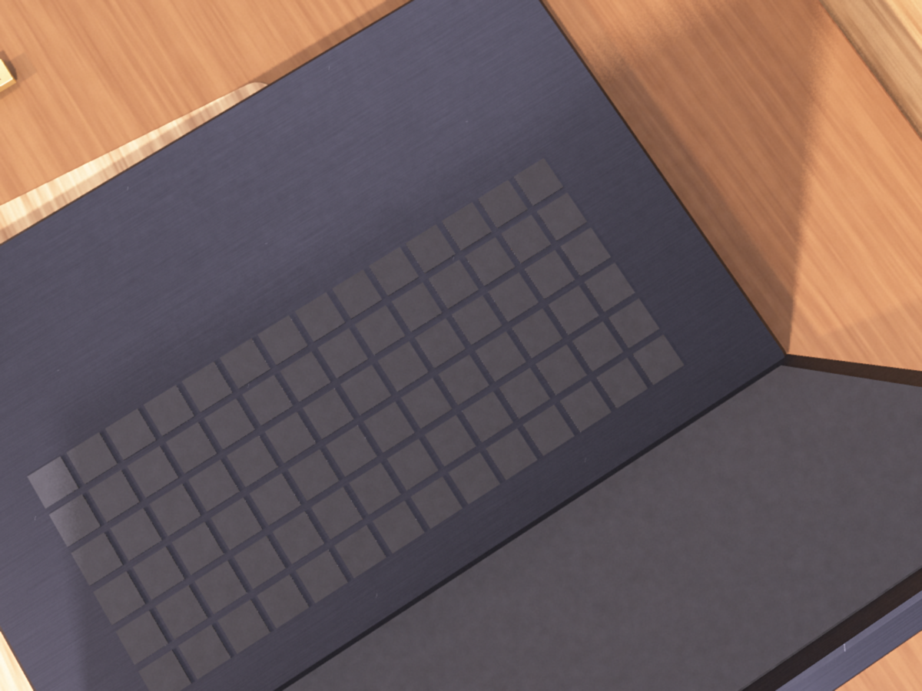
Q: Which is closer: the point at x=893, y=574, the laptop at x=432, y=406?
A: The point at x=893, y=574.
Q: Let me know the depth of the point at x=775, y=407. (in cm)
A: 39.6 cm.
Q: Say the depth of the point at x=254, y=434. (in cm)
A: 44.3 cm.
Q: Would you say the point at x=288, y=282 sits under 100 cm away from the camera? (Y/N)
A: Y.
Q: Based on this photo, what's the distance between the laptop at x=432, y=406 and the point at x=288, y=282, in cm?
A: 8.4 cm.
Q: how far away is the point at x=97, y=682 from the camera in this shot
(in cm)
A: 42.7 cm.
